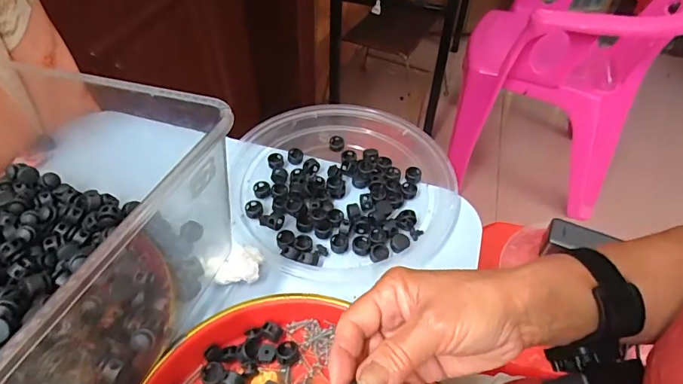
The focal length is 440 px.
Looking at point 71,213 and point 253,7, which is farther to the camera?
point 253,7

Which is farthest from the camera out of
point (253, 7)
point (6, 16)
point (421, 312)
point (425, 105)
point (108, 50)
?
point (425, 105)

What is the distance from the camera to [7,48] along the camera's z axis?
1.341 ft

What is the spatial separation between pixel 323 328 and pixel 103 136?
0.34 metres

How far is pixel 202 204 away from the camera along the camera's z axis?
40.9 centimetres

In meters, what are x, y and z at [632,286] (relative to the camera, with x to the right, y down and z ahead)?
(0.184, 0.060, 0.278)

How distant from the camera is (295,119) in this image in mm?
514

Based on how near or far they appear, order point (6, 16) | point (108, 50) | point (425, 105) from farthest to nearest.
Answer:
point (425, 105) → point (108, 50) → point (6, 16)

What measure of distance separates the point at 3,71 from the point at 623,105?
1.40 m

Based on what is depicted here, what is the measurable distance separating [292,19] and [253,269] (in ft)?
4.13

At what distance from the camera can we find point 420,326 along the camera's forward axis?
24.8 centimetres

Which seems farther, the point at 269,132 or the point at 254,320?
the point at 269,132

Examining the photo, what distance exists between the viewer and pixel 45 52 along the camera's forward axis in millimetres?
441

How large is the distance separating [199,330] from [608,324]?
0.920 feet

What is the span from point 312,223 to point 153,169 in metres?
0.22

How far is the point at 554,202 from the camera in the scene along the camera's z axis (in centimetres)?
154.2

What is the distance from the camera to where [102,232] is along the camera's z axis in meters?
0.37

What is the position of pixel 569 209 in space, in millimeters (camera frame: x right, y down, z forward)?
(745, 58, 1440)

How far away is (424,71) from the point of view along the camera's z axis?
181.1 centimetres

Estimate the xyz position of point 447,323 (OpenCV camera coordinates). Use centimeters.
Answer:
(5.9, 7.4, 24.7)

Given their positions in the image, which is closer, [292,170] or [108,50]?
[292,170]

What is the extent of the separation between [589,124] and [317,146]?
1.08m

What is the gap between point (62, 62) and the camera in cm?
46.7
